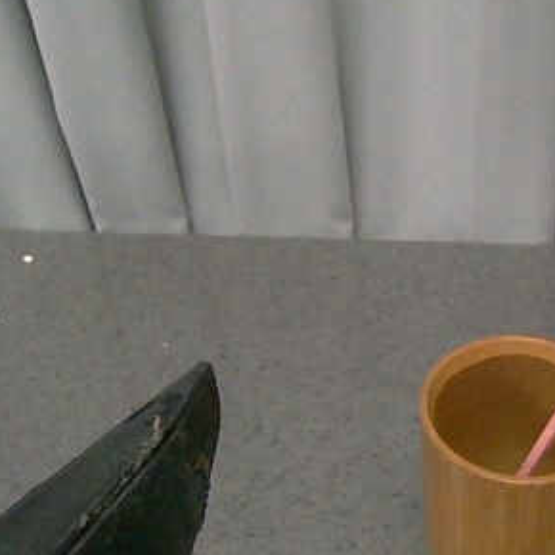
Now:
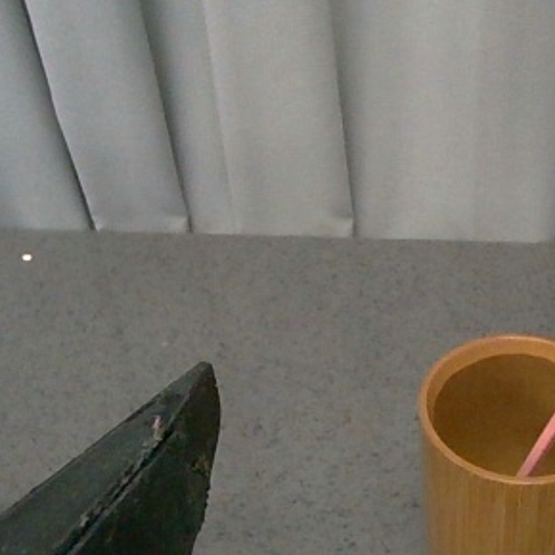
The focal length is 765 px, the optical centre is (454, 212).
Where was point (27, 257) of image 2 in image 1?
[28, 258]
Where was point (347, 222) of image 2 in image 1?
[347, 224]
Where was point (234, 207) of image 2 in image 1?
[234, 208]
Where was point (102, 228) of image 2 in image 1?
[103, 230]
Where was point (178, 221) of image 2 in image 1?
[179, 222]
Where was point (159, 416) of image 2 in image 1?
on the gripper
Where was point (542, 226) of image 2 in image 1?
[541, 228]
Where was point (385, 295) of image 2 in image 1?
[385, 296]
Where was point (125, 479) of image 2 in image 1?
on the gripper
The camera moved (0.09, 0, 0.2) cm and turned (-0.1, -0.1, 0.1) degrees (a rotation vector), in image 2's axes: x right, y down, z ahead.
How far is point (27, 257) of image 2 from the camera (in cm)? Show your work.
Match in image 1: (28, 258)
Lens distortion: small
Corrected for the turn = (28, 258) rotated by (0.1, 0.1, -0.1) degrees = (30, 257)
Disparity in x = 30 − 27 = 3 px, too small to triangulate
Depth by eye ≈ 61.3 cm
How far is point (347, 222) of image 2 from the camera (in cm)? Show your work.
Match in image 1: (347, 224)
Lens distortion: small
Corrected for the turn = (347, 224) rotated by (0.1, 0.1, -0.1) degrees = (348, 223)
Disparity in x = 348 − 347 = 1 px, too small to triangulate
Depth by eye ≈ 64.3 cm
